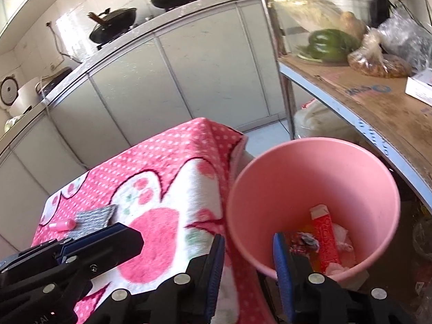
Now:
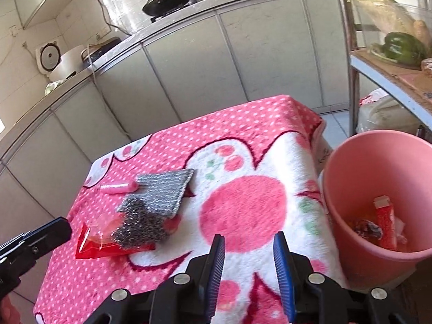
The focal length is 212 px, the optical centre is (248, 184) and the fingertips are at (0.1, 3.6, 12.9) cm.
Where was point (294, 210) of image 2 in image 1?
[182, 242]
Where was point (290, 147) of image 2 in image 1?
[189, 176]
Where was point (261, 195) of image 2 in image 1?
[162, 227]
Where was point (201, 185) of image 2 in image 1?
[119, 220]
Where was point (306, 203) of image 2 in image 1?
[192, 234]
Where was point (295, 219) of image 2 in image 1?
[182, 251]
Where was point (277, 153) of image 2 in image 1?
[179, 183]
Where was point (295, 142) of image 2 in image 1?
[195, 170]
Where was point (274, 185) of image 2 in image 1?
[173, 216]
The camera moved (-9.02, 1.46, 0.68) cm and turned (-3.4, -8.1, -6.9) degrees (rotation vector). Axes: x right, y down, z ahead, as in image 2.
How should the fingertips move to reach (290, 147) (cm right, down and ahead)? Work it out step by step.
Match in image 1: (189, 176)
Lens distortion: small
Without the rotation = (189, 176) rotated by (3.4, 8.1, 6.9) degrees = (222, 159)
Parallax in x = 222 − 290 = -68 px
Pixels from centre = 222 − 248 = -26 px
Depth = (focal length × move right − pixels from centre × move ahead) / parallax = (212 × (-9.02) − (-26) × 0.68) / (-68) = (-1912.24 − (-17.68)) / (-68) = -1894.56 / (-68) = 27.9 cm
Right of the camera = (x − centre x) × depth / focal length = (290 − 248) × 27.9 / 212 = 5.5 cm
Down from the camera = (y − centre y) × depth / focal length = (147 − 184) × 27.9 / 212 = -4.9 cm
Offset = (right, down, depth) − fingertips = (5.5, -4.9, 27.9) − (0.1, 3.6, 12.9) = (5.4, -8.5, 15.0) cm
Would closing now pinch that exact spot? no
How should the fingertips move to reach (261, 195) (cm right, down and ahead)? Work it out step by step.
Match in image 1: (162, 227)
Lens distortion: too large to triangulate
Depth ≈ 24.8 cm
Right of the camera = (x − centre x) × depth / focal length = (261 − 248) × 24.8 / 212 = 1.5 cm
Down from the camera = (y − centre y) × depth / focal length = (195 − 184) × 24.8 / 212 = 1.3 cm
Offset = (right, down, depth) − fingertips = (1.5, 1.3, 24.8) − (0.1, 3.6, 12.9) = (1.4, -2.3, 11.9) cm
Would closing now pinch that exact spot? no
